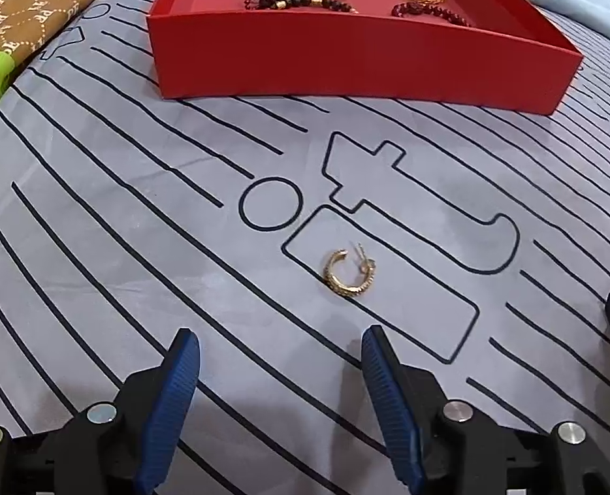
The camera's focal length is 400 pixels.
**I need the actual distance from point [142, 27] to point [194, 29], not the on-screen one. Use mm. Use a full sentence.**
The segment joining point [142, 27] and point [194, 29] has a length of 111 millimeters.

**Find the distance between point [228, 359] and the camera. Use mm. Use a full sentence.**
In camera coordinates, point [228, 359] has a depth of 126 millimeters.

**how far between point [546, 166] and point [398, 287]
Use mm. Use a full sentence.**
Point [398, 287] lies at a distance from point [546, 166] of about 123 millimeters.

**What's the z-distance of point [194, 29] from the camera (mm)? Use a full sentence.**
Looking through the camera, point [194, 29] is about 155 millimeters away.

